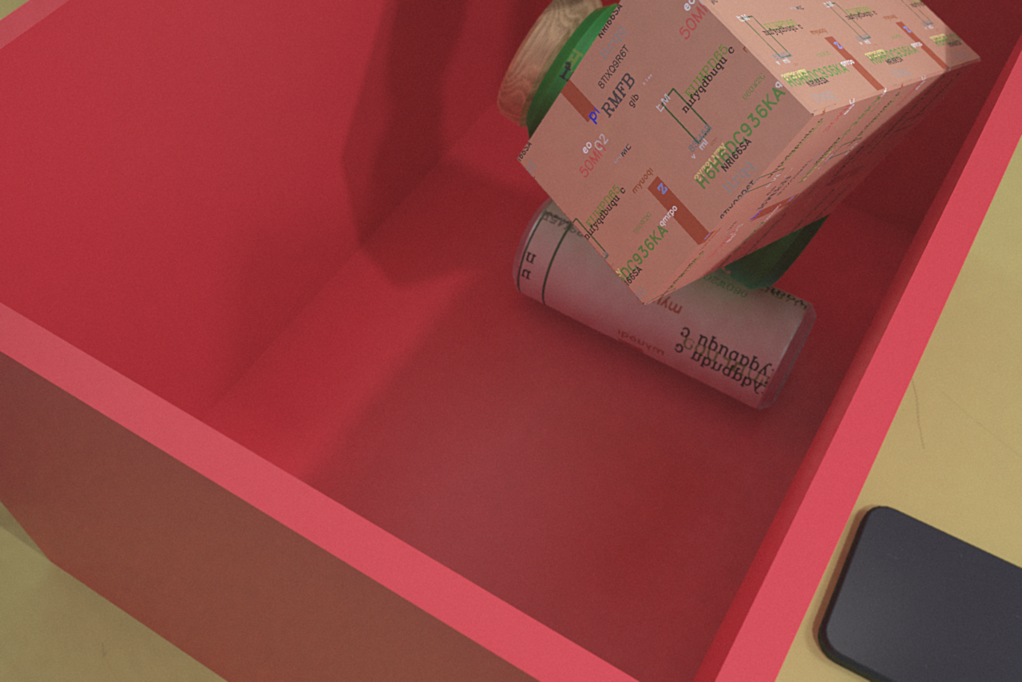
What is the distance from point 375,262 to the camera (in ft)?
1.720

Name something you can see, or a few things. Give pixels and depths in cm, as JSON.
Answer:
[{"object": "can", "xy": [676, 326], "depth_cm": 45.5}]

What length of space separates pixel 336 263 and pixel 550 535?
0.176m

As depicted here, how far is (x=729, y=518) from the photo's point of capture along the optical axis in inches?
17.61

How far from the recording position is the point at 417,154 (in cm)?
53.9

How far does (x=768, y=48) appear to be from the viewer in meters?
0.266

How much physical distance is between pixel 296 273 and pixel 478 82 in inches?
6.31

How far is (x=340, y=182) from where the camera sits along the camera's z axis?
48.2 cm

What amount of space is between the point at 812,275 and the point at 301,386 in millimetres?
262

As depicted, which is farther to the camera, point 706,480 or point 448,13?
point 448,13

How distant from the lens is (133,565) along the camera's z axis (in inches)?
13.02

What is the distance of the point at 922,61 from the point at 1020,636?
0.240 meters

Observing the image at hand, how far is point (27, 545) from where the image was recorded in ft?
1.424

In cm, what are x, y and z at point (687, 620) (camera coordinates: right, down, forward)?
(7.2, 11.4, 42.0)

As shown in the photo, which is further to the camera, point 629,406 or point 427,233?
point 427,233

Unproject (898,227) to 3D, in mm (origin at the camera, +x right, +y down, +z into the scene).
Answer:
(206, -60, 548)

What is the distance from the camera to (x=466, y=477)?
455mm
